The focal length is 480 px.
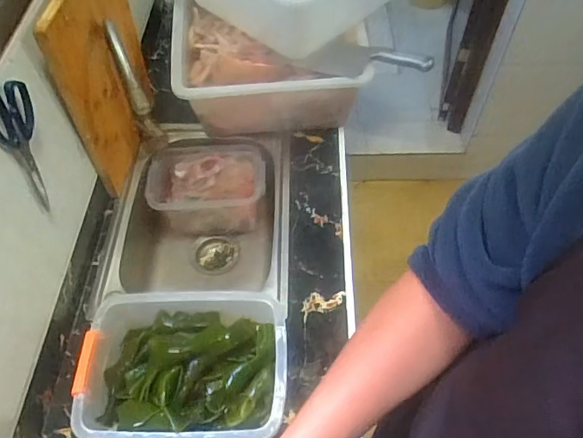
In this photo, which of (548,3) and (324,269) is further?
(548,3)

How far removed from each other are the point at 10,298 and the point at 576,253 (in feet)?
2.014

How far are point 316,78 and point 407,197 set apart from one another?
912 millimetres

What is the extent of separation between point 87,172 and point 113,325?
0.308 meters

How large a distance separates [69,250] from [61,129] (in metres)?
0.189

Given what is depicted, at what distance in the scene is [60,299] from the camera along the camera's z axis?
29.34 inches

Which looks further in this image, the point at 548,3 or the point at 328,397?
the point at 548,3

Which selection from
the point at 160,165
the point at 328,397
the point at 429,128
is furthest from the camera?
the point at 429,128

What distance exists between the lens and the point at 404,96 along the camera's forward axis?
1.560 m

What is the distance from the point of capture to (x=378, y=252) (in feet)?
5.313

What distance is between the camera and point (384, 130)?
1.582 metres

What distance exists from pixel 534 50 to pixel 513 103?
0.215 metres

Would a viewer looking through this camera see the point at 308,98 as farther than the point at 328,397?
Yes

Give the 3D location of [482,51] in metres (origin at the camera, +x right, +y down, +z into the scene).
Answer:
(0.479, -0.419, 1.218)

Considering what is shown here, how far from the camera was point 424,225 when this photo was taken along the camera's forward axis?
1649 mm

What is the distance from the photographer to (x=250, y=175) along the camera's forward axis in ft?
3.243

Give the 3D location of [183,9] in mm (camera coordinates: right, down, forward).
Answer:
(-219, -422, 982)

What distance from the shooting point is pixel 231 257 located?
39.97 inches

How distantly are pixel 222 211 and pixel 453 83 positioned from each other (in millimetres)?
836

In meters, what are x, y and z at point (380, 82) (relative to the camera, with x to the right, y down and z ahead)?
(0.283, -0.430, 1.535)

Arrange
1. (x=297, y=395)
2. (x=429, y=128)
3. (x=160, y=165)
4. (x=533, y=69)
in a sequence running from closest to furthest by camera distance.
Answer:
(x=297, y=395) < (x=160, y=165) < (x=533, y=69) < (x=429, y=128)

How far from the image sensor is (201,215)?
961mm

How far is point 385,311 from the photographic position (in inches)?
17.31
